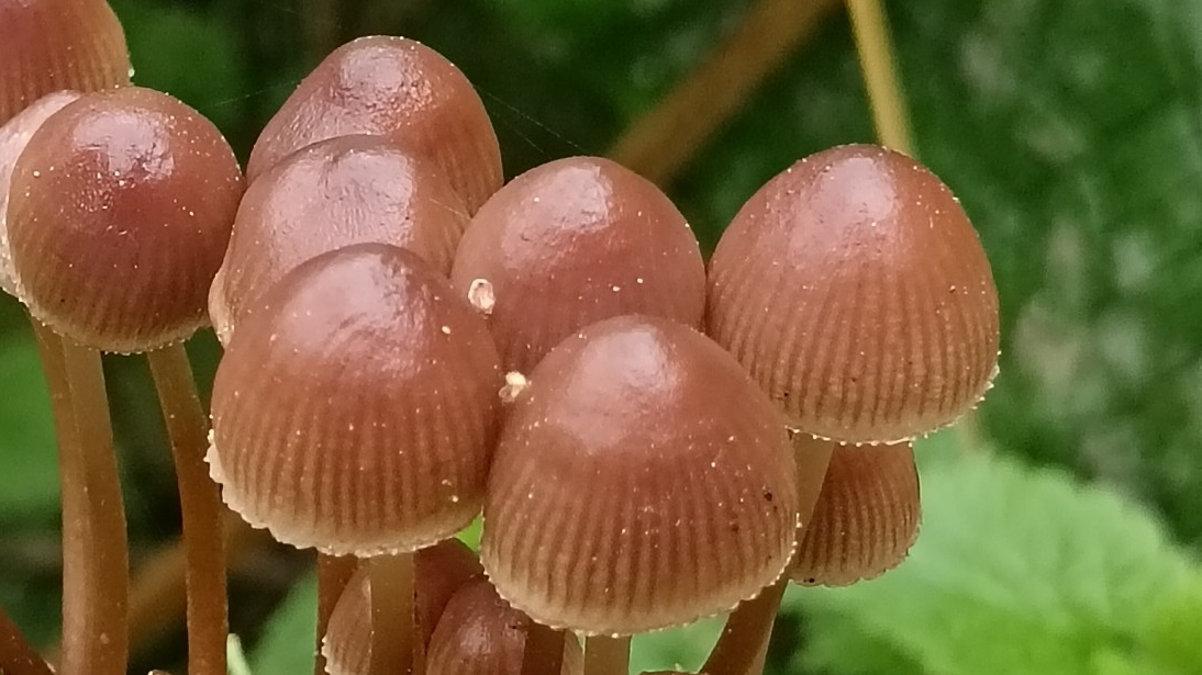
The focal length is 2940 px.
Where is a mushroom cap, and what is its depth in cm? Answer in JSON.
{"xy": [637, 483], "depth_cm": 16.9}
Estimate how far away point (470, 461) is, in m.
0.175
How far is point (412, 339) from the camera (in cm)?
17.2
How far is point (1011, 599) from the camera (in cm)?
25.4
